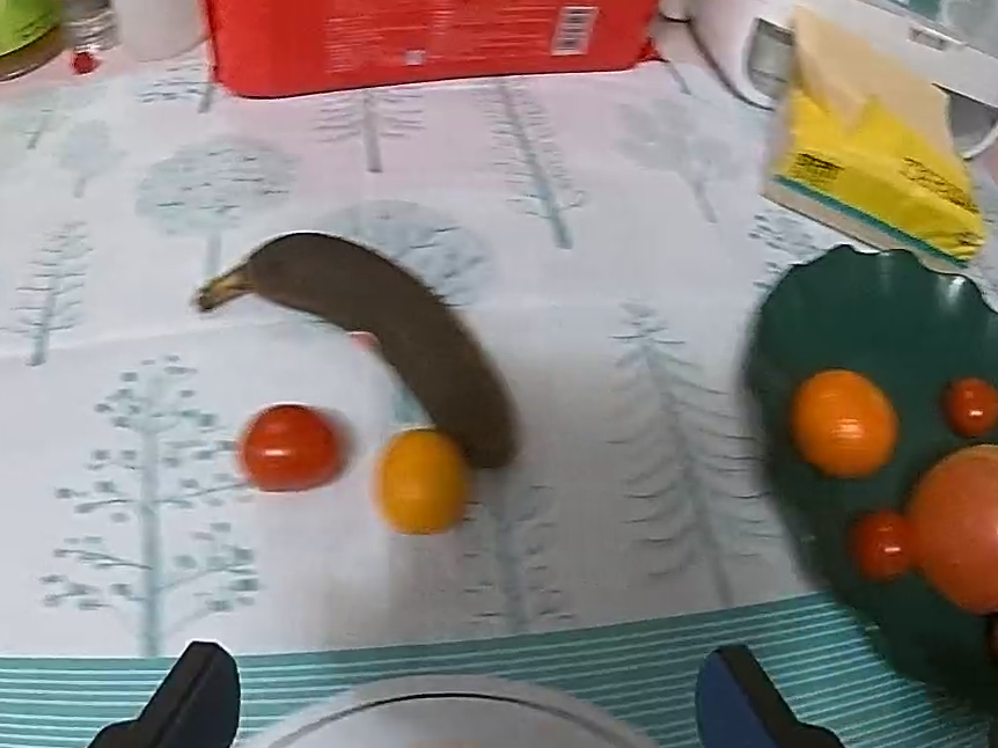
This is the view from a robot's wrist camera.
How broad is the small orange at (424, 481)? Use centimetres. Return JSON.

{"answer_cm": 3.2}

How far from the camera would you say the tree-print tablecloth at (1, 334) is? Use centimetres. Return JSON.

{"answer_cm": 28.1}

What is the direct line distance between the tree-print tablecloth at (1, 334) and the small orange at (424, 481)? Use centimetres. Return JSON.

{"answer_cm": 22.0}

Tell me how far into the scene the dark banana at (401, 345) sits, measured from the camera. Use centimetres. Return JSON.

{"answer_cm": 26.1}

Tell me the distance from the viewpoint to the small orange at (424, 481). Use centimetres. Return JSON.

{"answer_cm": 23.3}

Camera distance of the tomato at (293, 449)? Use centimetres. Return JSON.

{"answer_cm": 23.8}

